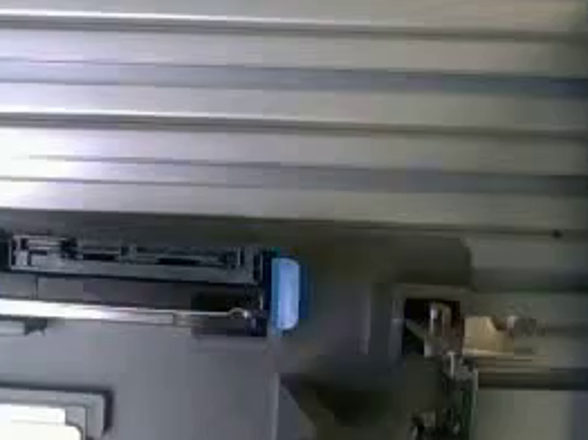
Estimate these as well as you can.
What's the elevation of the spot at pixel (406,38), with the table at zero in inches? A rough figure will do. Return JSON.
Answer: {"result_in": 0}
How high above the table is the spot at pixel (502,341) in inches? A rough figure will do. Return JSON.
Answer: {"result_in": 5}
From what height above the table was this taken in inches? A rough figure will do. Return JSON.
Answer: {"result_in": 14}
